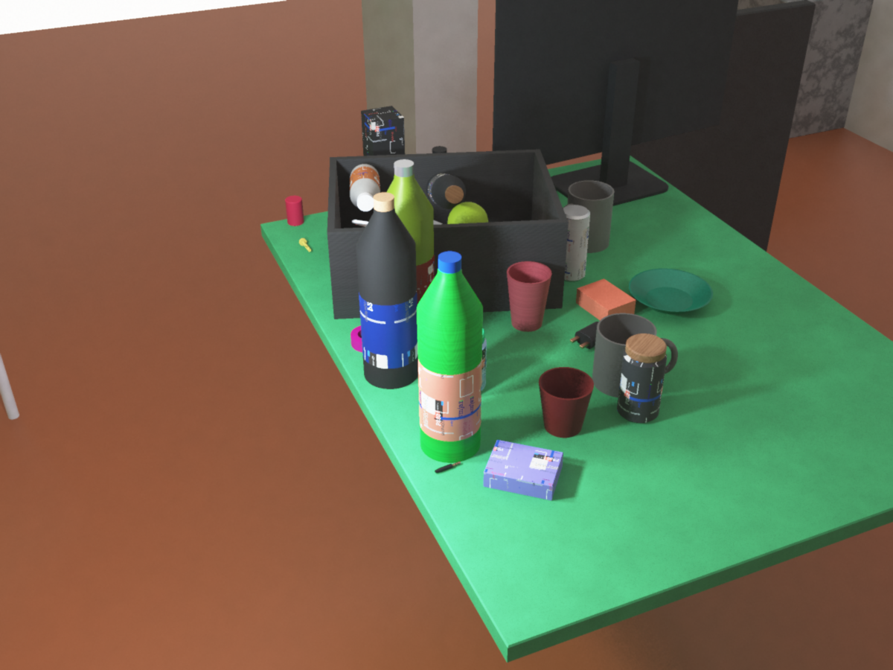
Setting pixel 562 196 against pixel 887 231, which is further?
pixel 887 231

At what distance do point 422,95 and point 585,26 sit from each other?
1.830 m

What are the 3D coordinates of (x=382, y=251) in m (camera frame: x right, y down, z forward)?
(-0.092, -0.120, 1.441)

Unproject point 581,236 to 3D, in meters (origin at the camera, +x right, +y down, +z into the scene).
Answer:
(0.240, -0.175, 1.785)

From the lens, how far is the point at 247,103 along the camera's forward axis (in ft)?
14.891

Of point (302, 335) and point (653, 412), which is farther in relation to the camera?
point (302, 335)

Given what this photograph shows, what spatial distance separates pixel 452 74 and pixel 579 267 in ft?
6.811

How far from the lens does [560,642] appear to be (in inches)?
47.22

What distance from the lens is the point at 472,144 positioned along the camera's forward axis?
3.898 metres

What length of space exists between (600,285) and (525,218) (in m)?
0.284

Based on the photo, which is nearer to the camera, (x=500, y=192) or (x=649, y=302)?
(x=649, y=302)

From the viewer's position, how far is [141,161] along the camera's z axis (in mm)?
4014

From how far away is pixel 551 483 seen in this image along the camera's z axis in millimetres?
1352

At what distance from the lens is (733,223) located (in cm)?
308.5

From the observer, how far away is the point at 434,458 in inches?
56.33

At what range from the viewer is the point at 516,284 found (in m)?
1.648

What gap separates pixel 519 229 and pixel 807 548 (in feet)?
2.220
